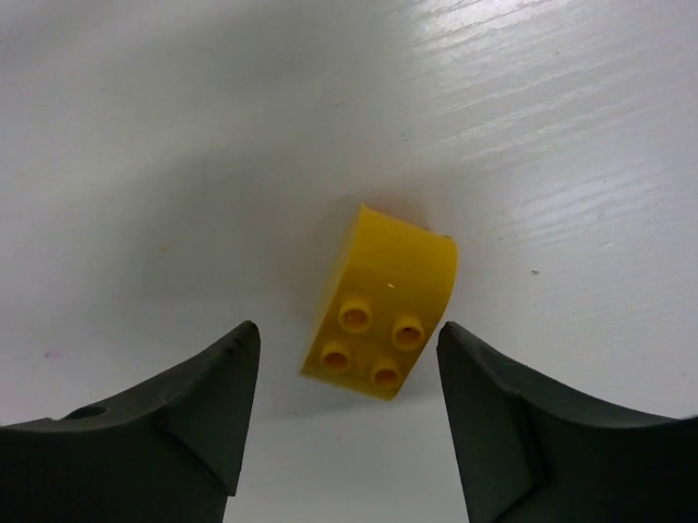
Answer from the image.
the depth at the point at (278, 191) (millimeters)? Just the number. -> 145
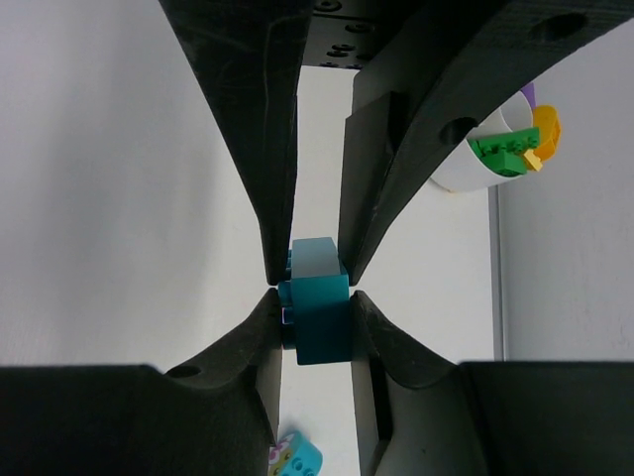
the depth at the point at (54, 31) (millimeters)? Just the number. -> 331
